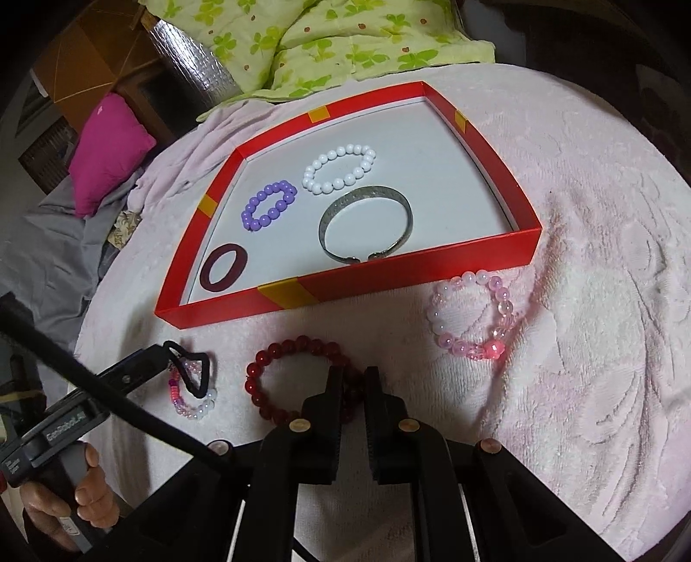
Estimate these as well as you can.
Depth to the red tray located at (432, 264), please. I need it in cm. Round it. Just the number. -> 12
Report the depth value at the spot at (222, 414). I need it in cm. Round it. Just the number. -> 15
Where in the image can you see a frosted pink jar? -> Not visible
